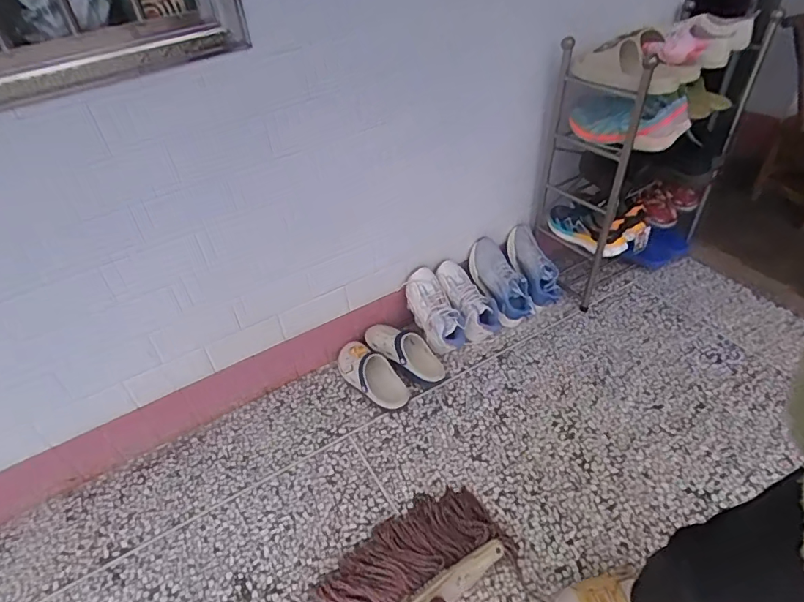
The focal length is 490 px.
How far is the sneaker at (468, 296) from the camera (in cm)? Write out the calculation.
Edges: (447, 260), (486, 339)
True size parallel to the image plane ~ 34.0 cm
Apparent size = sqrt((486 - 447)**2 + (339 - 260)**2) = 88 px
Distance from the camera = focal length * true size / apparent size = 490 * 34.0 / 88 = 189.3 cm
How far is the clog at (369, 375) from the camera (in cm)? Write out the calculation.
Edges: (340, 349), (408, 401)
True size parallel to the image plane ~ 30.4 cm
Apparent size = sqrt((408 - 340)**2 + (401 - 349)**2) = 86 px
Distance from the camera = focal length * true size / apparent size = 490 * 30.4 / 86 = 173.2 cm
